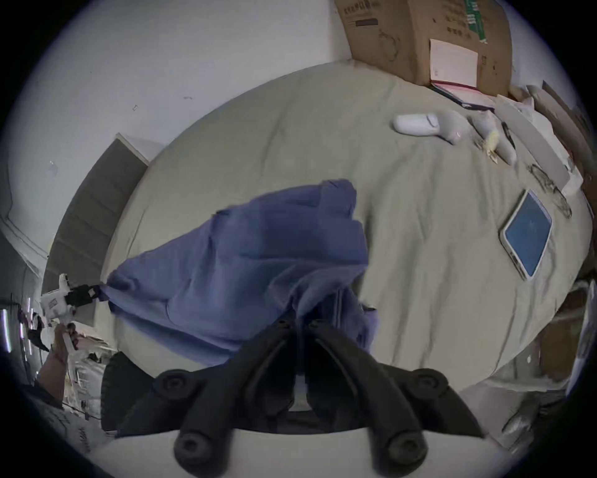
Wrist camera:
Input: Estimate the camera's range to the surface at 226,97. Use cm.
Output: 73.7 centimeters.
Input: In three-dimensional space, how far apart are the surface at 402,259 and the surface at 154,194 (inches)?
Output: 28.1 inches.
